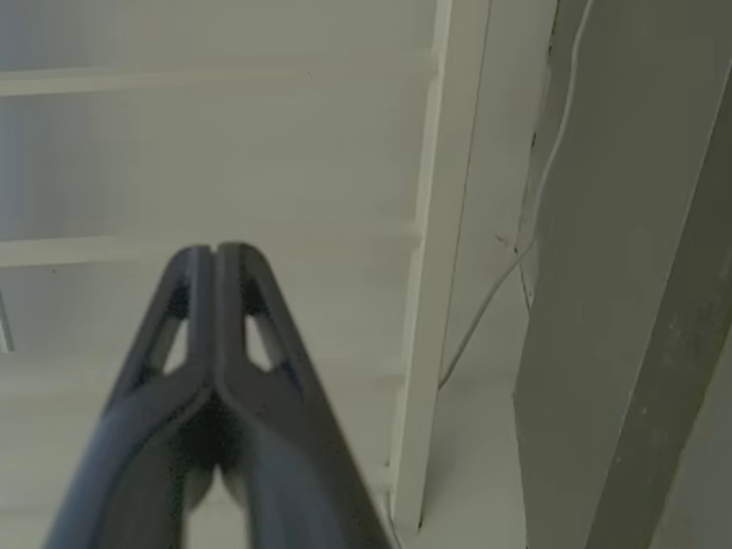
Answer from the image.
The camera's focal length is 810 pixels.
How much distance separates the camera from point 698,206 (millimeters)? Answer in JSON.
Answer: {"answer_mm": 753}
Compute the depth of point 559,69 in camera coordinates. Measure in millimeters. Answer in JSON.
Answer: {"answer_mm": 991}
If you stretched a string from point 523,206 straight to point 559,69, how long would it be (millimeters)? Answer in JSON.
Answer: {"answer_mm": 219}
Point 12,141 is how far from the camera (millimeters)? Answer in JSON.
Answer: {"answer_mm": 995}
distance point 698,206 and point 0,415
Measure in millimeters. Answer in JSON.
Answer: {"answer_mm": 892}
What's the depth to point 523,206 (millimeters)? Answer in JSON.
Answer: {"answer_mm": 1151}
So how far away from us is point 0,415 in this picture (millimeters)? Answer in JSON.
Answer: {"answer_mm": 1073}
